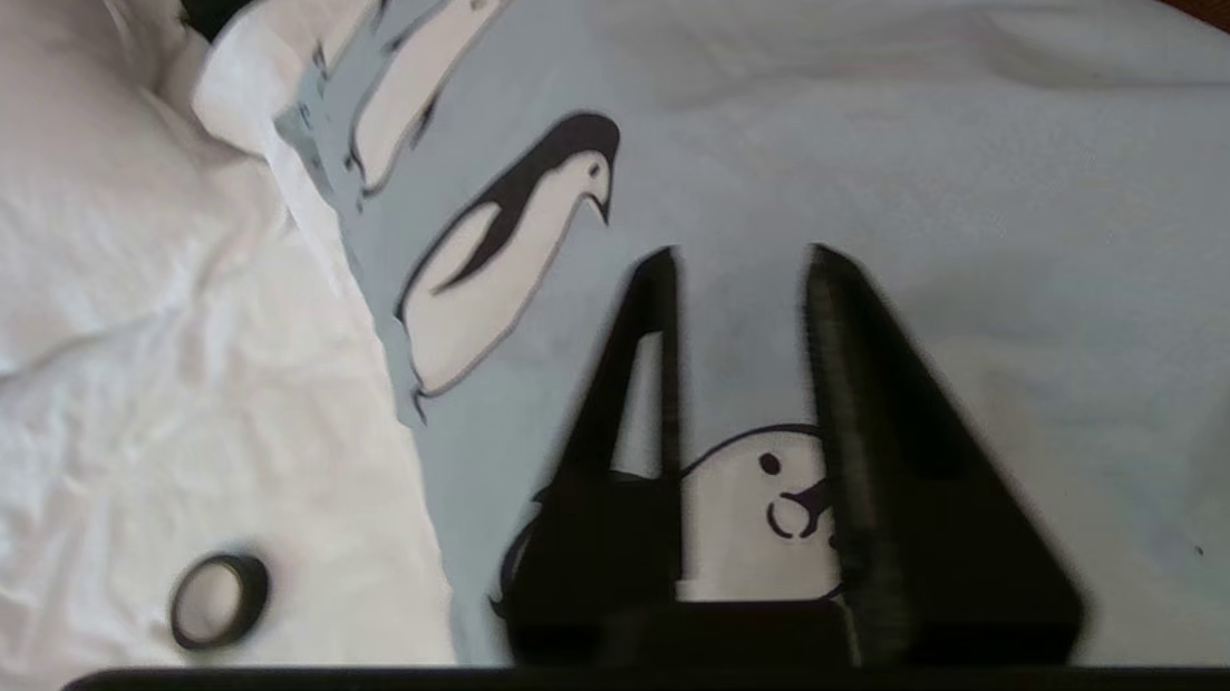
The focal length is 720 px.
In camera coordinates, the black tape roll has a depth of 439 millimetres.
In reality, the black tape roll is 59 millimetres wide.
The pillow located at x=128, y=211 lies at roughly 578 millimetres from the camera.
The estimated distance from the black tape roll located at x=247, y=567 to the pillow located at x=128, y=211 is 330 millimetres.
